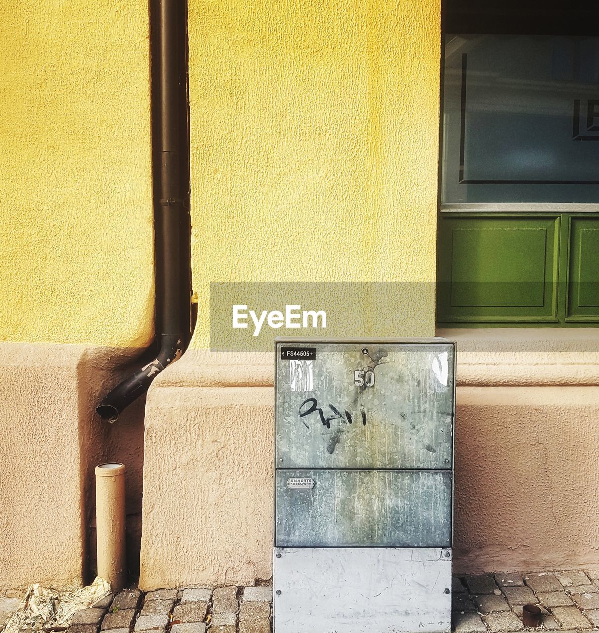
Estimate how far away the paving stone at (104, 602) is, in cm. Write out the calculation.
Edge pixels: (92, 608), (113, 594)
True span ≈ 13.6 cm
Span in pixels = sqrt((113 - 92)^2 + (608 - 594)^2) = 25 px
Focal length ≈ 570 px
Distance = focal length * true span / span in pixels = 570 * 13.6 / 25 = 310.1 cm
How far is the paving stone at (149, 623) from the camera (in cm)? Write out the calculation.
Edge pixels: (135, 623), (167, 623)
True span ≈ 16.6 cm
Span in pixels = 167 - 135 = 32 px
Distance = focal length * true span / span in pixels = 570 * 16.6 / 32 = 295.7 cm
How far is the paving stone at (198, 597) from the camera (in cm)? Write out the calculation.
Edge pixels: (181, 596), (211, 595)
True span ≈ 16.6 cm
Span in pixels = sqrt((211 - 181)^2 + (596 - 595)^2) = 30 px
Distance = focal length * true span / span in pixels = 570 * 16.6 / 30 = 315.4 cm
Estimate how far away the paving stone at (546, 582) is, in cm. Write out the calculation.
Edge pixels: (526, 583), (559, 581)
True span ≈ 19.2 cm
Span in pixels = sqrt((559 - 526)^2 + (583 - 581)^2) = 33 px
Distance = focal length * true span / span in pixels = 570 * 19.2 / 33 = 331.6 cm
